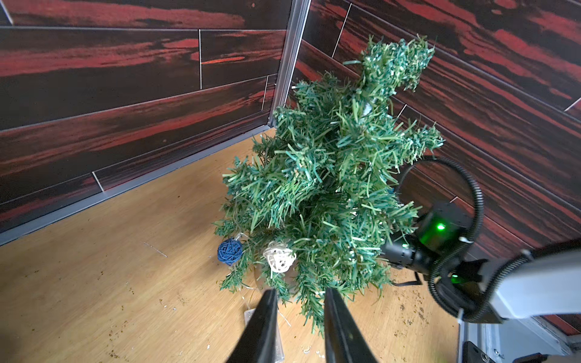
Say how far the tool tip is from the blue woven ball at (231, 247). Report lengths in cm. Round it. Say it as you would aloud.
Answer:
eighteen centimetres
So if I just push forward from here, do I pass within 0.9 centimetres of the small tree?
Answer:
no
